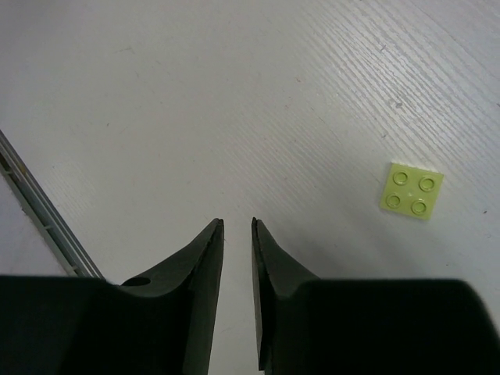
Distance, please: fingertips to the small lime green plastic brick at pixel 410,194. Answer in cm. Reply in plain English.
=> approx 12.4 cm
